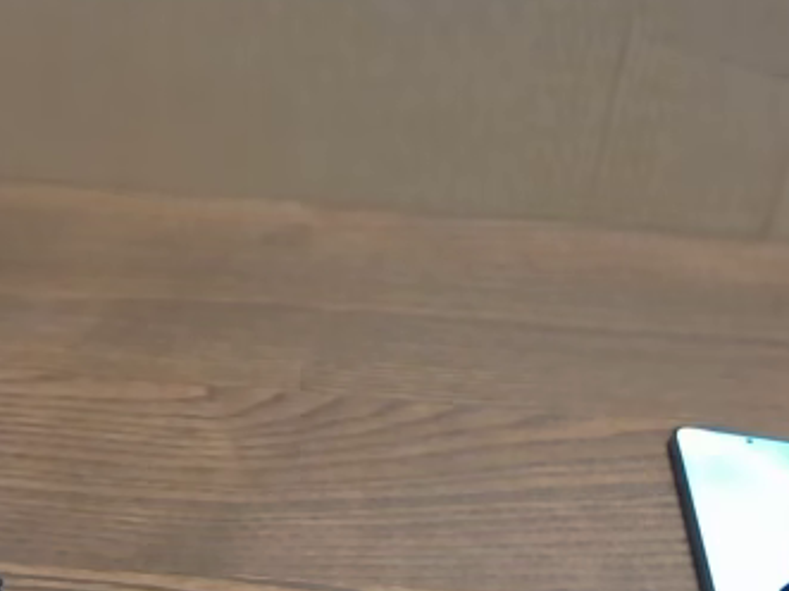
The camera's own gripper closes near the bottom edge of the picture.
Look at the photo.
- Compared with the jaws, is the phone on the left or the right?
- right
